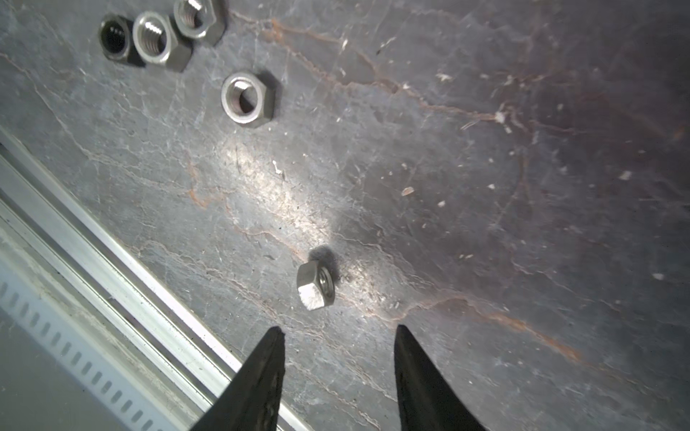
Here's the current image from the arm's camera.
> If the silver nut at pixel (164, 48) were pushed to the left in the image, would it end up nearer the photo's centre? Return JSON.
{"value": "no"}
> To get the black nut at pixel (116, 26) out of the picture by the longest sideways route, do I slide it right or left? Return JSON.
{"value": "right"}
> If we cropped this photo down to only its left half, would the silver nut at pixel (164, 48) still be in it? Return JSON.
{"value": "yes"}
